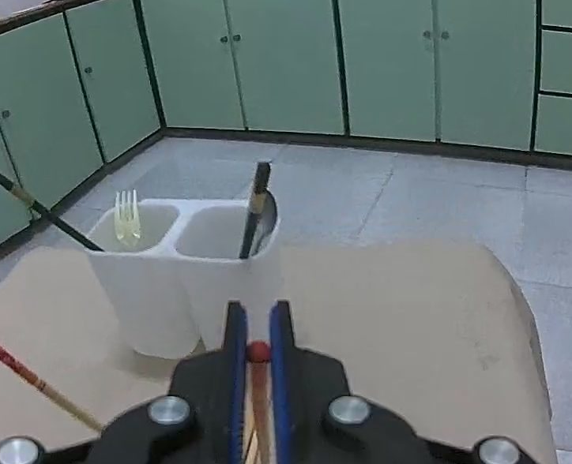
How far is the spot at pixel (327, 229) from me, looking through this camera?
Approximately 1480 millimetres

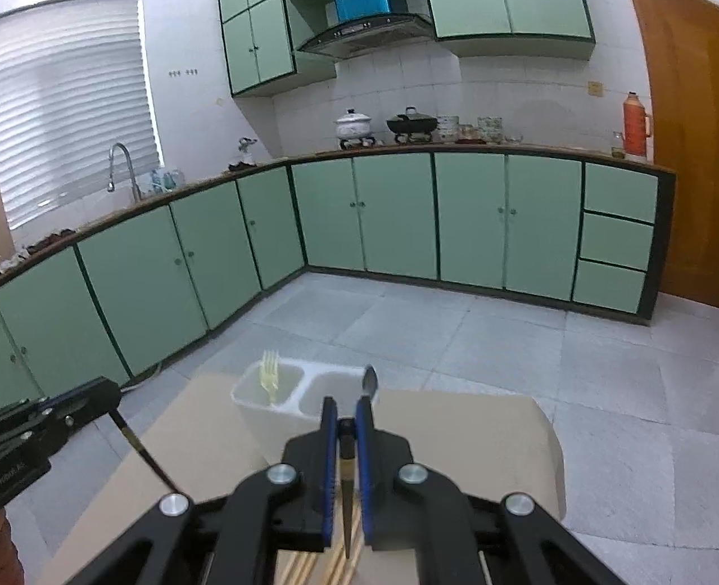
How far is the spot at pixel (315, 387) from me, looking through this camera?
Approximately 348 millimetres

